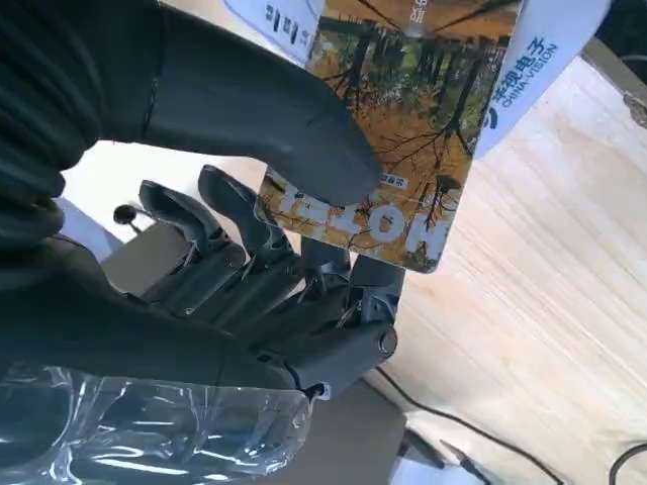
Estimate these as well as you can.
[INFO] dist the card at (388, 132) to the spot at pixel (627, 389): 24 cm
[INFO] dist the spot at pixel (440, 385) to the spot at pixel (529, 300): 19 cm
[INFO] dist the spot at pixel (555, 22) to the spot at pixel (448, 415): 39 cm
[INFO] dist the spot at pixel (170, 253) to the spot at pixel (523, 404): 37 cm
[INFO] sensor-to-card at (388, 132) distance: 12 cm
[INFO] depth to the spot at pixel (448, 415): 42 cm
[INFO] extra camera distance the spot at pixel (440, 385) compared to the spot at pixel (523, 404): 7 cm
